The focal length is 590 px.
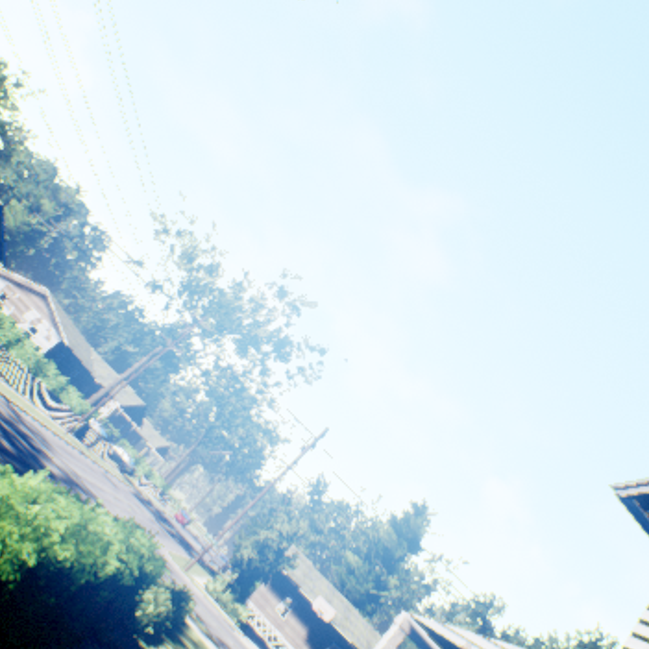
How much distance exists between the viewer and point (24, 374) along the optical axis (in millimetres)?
34550

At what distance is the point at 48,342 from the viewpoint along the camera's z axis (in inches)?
2317

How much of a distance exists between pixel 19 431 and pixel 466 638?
19.5 m

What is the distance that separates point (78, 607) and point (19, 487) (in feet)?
9.02

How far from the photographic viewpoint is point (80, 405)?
44.7m

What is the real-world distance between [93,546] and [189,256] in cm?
4758

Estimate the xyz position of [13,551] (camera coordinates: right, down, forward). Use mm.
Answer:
(-2493, 1843, 4822)

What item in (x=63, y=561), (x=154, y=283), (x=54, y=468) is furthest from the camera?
(x=154, y=283)

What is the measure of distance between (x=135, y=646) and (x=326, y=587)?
41.4 meters

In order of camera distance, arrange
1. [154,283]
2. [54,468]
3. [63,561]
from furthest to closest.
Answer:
[154,283] > [54,468] > [63,561]

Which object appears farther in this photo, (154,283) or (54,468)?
(154,283)

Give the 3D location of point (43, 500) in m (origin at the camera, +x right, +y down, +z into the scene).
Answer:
(-3.18, 2.01, 6.79)

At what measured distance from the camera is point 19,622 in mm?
6009

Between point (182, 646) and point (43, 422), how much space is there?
19604mm

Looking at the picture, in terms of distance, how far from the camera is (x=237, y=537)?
3730 centimetres

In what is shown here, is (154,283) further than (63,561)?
Yes

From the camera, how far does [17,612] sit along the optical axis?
6248mm

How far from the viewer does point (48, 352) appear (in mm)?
58902

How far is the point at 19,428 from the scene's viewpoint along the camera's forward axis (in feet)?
79.3

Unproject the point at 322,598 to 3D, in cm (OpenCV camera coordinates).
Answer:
(-7, 2145, 4590)

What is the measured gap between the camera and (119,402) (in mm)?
66573

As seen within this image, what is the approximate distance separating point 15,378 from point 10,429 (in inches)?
540
